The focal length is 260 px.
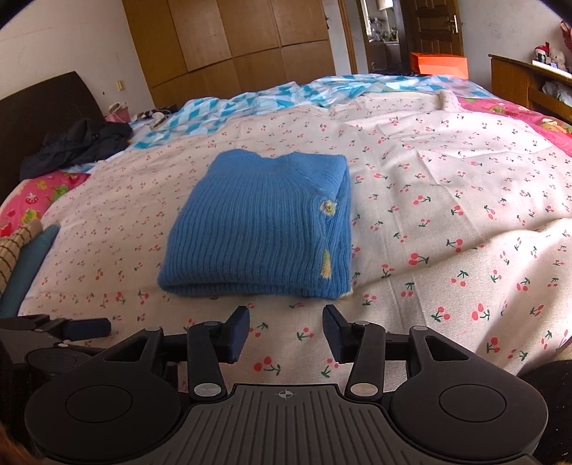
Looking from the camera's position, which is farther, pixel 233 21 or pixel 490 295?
pixel 233 21

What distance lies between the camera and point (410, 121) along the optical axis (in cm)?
42.2

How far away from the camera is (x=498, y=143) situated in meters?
0.314

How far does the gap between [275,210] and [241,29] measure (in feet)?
7.594

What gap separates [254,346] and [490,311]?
169 mm

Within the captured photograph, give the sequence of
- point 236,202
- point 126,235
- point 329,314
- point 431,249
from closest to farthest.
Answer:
point 329,314
point 431,249
point 236,202
point 126,235

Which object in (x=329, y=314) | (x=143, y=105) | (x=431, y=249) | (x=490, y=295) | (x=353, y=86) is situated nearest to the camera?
(x=329, y=314)

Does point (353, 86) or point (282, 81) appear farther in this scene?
point (282, 81)

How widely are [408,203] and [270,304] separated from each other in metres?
0.171

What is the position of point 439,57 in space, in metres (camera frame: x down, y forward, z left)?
(-0.829, 0.808, -0.670)

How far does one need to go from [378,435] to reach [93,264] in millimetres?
397

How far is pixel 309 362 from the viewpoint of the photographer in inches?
6.49

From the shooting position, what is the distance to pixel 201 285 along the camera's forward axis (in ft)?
0.738

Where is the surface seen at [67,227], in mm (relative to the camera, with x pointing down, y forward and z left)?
(-41, 433, 474)

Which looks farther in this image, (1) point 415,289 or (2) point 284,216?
(2) point 284,216

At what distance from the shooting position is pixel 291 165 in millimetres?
307

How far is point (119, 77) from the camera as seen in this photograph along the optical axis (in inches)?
59.49

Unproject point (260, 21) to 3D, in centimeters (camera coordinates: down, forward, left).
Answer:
(-186.4, 162.8, 21.8)

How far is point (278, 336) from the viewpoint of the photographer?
182 millimetres

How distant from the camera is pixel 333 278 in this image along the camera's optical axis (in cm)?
20.2

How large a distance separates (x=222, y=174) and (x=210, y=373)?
28.1 cm

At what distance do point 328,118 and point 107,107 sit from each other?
1.830m

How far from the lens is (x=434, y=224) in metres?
0.219
